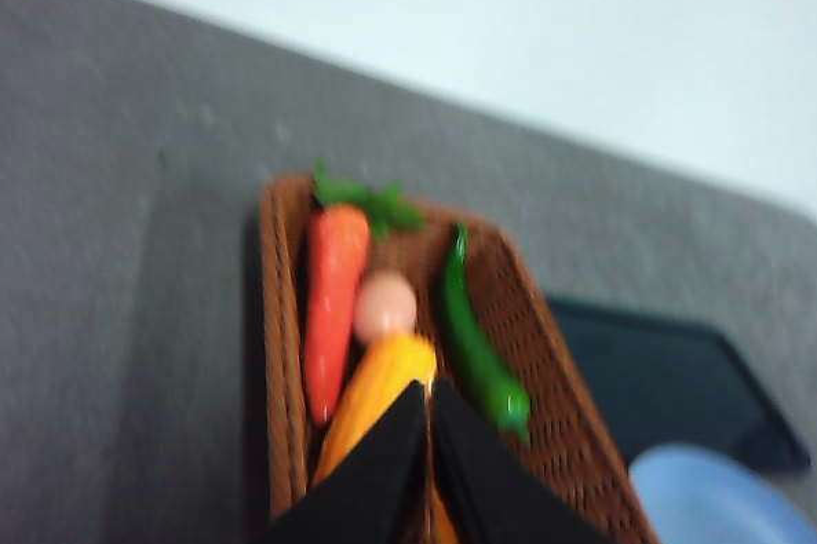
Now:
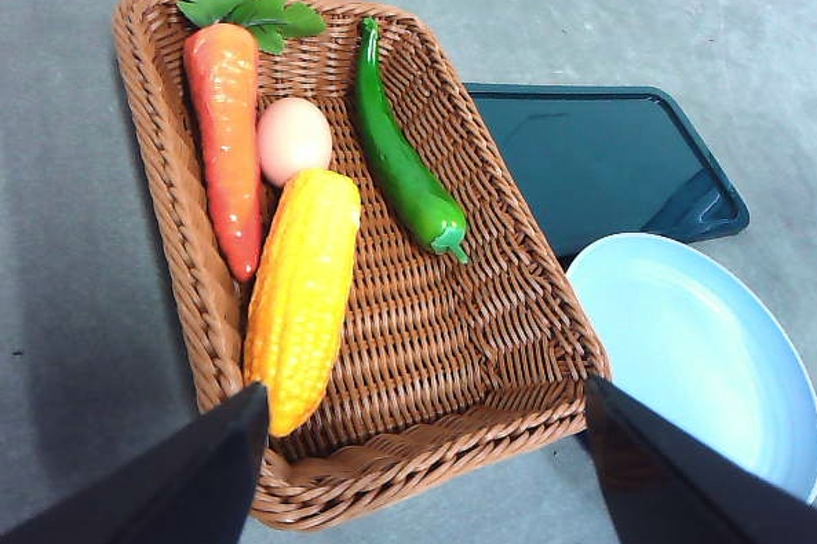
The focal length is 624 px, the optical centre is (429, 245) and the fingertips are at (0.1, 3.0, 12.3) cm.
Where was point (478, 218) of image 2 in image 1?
[543, 406]
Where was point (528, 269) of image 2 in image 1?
[589, 461]
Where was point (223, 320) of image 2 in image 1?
[302, 446]
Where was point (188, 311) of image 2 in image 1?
[276, 431]
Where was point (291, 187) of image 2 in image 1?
[377, 346]
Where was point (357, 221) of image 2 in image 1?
[430, 384]
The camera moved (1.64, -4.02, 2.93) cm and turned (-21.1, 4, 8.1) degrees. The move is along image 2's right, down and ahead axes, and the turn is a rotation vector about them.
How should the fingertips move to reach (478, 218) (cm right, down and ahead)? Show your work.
In image 1: (543, 406)
Lens distortion: small
Corrected for the turn = (543, 406) rotated by (21.1, -4, -8.1) degrees = (501, 159)
Disparity in y = 159 - 218 = -59 px
Pixels from centre = 159 - 245 = -86 px
Depth = (focal length * move down - pixels from centre * move ahead) / disparity = (624 * (-4.02) - (-86) * 2.93) / (-59) = (-2508.48 - (-251.98)) / (-59) = -2256.5 / (-59) = 38.2 cm
Right of the camera = (x - centre x) * depth / focal length = (478 - 429) * 38.2 / 624 = 3.0 cm
Down from the camera = (y - centre y) * depth / focal length = (218 - 245) * 38.2 / 624 = -1.7 cm
From the fingertips = (right, down, depth) - fingertips = (3.0, -1.7, 38.2) - (0.1, 3.0, 12.3) = (2.9, -4.7, 25.9) cm
Between the fingers? no
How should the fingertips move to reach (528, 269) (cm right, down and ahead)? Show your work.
In image 1: (589, 461)
Lens distortion: small
Corrected for the turn = (589, 461) rotated by (21.1, -4, -8.1) degrees = (548, 203)
Disparity in y = 203 - 269 = -66 px
Pixels from centre = 203 - 245 = -42 px
Depth = (focal length * move down - pixels from centre * move ahead) / disparity = (624 * (-4.02) - (-42) * 2.93) / (-66) = (-2508.48 - (-123.06)) / (-66) = -2385.42 / (-66) = 36.1 cm
Right of the camera = (x - centre x) * depth / focal length = (528 - 429) * 36.1 / 624 = 5.7 cm
Down from the camera = (y - centre y) * depth / focal length = (269 - 245) * 36.1 / 624 = 1.4 cm
From the fingertips = (right, down, depth) - fingertips = (5.7, 1.4, 36.1) - (0.1, 3.0, 12.3) = (5.6, -1.6, 23.8) cm
Between the fingers? no
